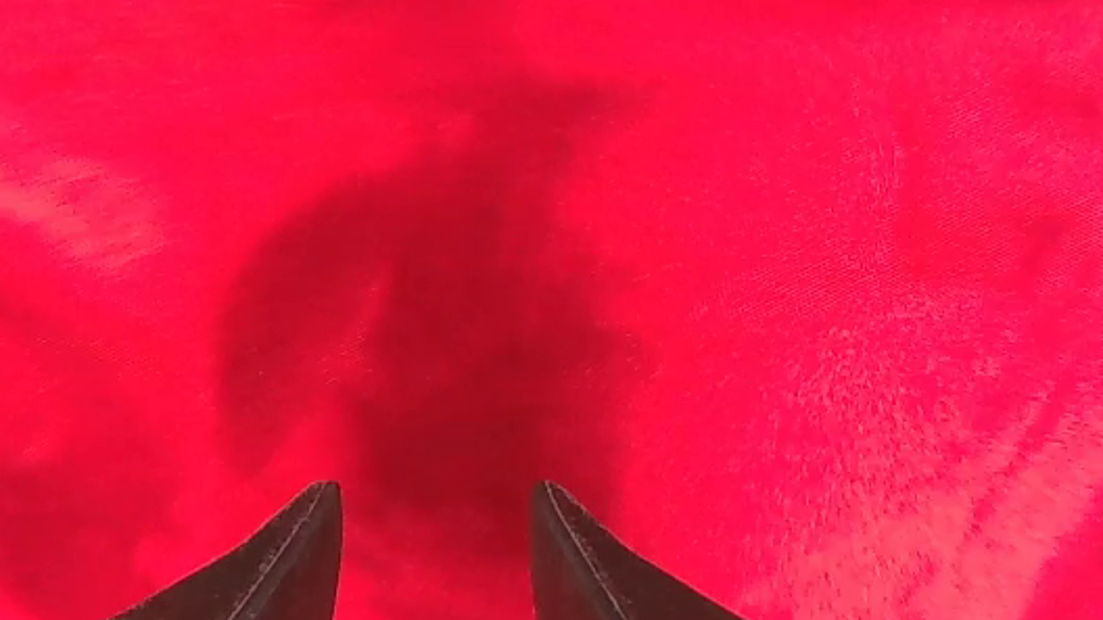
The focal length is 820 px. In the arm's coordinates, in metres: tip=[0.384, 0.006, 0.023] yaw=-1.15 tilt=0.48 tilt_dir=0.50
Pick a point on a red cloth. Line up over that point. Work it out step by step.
Red cloth: pixel (193, 201)
Spot straight below the gripper: (436, 479)
Offset right in the picture: about -0.041 m
Offset up in the picture: about 0.052 m
Picture right, in the arm's axes = (cos(yaw), sin(yaw)) = (cos(-1.15), sin(-1.15)) = (0.408, -0.913)
Picture up, in the arm's axes = (-sin(yaw), cos(yaw)) = (0.913, 0.408)
Move = offset right * picture right + offset up * picture up = -0.041 * (0.408, -0.913) + 0.052 * (0.913, 0.408) = (0.031, 0.059) m
Goal = tip + move = (0.384, 0.006) + (0.031, 0.059) = (0.415, 0.065) m
Distance to move = sqrt(0.031^2 + 0.059^2) = 0.067 m
Lined up before moving (within 0.02 m)? 0.067 >= 0.02, so no
